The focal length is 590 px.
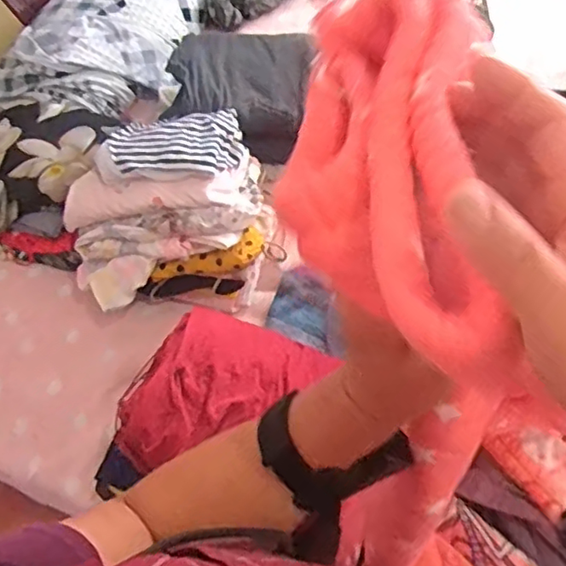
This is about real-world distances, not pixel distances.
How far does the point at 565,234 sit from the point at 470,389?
0.164 metres

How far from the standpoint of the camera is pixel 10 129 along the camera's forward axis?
1.054 metres

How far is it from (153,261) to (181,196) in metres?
0.111

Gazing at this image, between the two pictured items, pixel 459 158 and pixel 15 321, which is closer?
pixel 459 158

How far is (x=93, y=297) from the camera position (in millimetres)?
1022

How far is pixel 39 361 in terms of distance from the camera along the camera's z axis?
3.347ft

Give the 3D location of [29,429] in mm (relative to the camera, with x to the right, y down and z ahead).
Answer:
(-404, 223, 999)

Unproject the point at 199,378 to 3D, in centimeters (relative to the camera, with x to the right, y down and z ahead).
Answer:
(-10.6, 11.3, 77.7)

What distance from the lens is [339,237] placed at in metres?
0.262

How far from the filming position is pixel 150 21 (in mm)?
1194

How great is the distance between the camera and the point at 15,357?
1.025 m

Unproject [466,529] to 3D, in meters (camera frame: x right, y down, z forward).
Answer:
(0.221, 0.287, 0.762)

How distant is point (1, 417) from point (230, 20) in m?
0.937

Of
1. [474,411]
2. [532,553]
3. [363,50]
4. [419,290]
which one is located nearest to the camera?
[419,290]

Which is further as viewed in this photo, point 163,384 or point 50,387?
point 50,387

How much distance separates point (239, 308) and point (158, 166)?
271 millimetres

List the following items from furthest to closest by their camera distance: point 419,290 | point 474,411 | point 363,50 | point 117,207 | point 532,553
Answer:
1. point 117,207
2. point 532,553
3. point 474,411
4. point 363,50
5. point 419,290

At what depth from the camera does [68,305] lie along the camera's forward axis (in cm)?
103.6

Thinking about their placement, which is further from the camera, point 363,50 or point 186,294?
point 186,294

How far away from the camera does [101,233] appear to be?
936mm

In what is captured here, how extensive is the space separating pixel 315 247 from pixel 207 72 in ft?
2.637

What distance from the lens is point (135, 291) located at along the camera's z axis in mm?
950

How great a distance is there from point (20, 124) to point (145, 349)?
1.598 feet
